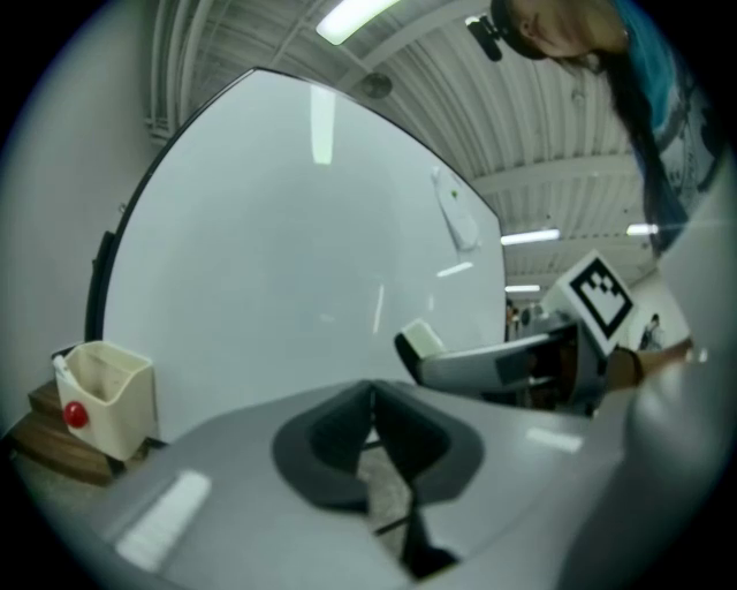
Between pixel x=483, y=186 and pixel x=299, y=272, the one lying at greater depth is pixel x=483, y=186.
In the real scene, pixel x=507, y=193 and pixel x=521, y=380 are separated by two hundred seventy-five centimetres, point to point.
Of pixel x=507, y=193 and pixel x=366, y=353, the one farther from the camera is pixel x=507, y=193.
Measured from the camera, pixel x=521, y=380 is nine centimetres away.
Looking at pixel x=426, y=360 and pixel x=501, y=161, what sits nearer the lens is pixel x=426, y=360.
